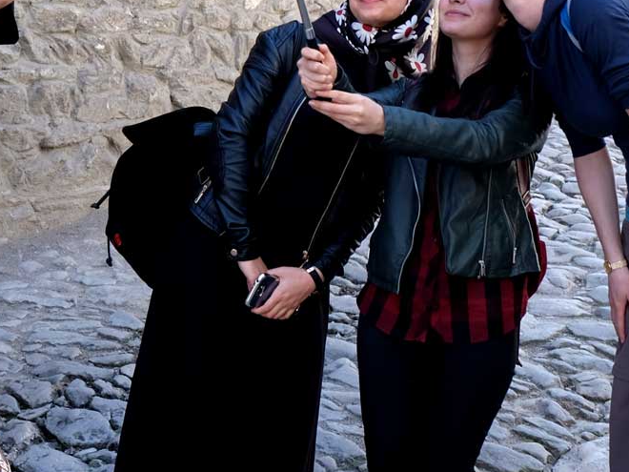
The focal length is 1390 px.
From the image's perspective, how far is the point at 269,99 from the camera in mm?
3146

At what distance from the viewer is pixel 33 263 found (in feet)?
20.0

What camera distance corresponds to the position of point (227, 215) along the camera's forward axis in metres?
3.17

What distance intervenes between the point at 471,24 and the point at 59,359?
263cm

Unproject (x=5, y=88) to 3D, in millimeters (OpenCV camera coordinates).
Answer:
(-1327, -640, 6085)

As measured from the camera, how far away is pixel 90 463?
172 inches

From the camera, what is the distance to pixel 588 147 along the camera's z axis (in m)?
3.05

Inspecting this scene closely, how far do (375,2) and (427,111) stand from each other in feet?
0.87

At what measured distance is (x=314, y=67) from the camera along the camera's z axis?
9.53 ft

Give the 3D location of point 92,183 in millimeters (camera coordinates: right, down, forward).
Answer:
(-1025, -247, 6563)

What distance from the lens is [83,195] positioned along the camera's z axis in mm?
6545

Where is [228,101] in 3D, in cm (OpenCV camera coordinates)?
(-19, -30, 312)

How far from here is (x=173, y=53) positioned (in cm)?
685

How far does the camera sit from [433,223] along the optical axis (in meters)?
3.03
